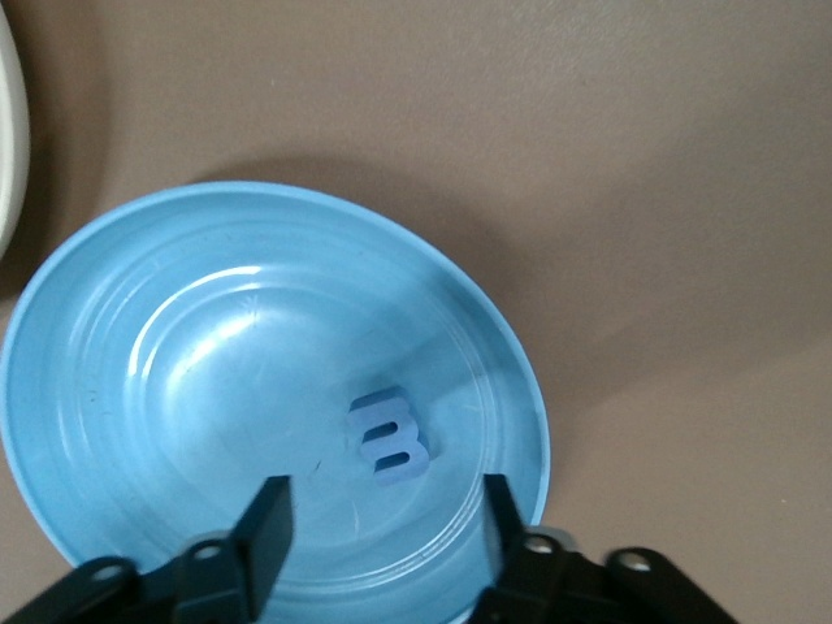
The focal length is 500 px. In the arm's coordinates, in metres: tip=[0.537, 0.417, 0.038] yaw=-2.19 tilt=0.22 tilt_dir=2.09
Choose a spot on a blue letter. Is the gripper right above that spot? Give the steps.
Blue letter: at (386, 438)
Where the gripper would land: (397, 445)
Offset right in the image ≈ -0.005 m
Offset up in the image ≈ 0.003 m
Image right, in the arm's axes = (cos(yaw), sin(yaw)) = (cos(-2.19), sin(-2.19)) = (-0.580, -0.814)
Image up, in the arm's axes = (-sin(yaw), cos(yaw)) = (0.814, -0.580)
Move = offset right · image right + offset up · image up = -0.005 · (-0.580, -0.814) + 0.003 · (0.814, -0.580) = (0.005, 0.002) m
Target = tip + move = (0.537, 0.417) + (0.005, 0.002) = (0.542, 0.419) m
Distance to move = √(0.005² + 0.002²) = 0.005 m
Lined up (within 0.02 m)? 0.005 < 0.02, so yes
